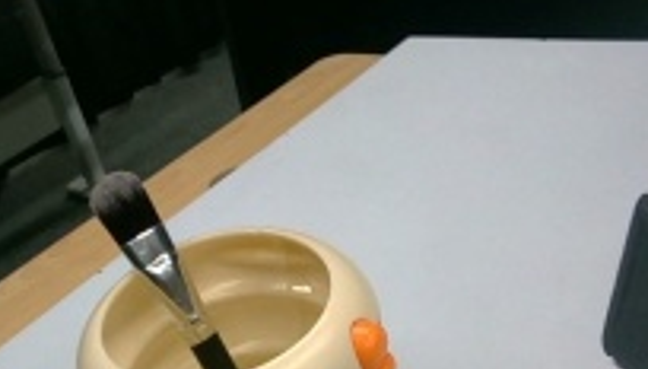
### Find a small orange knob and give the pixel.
<373, 348>

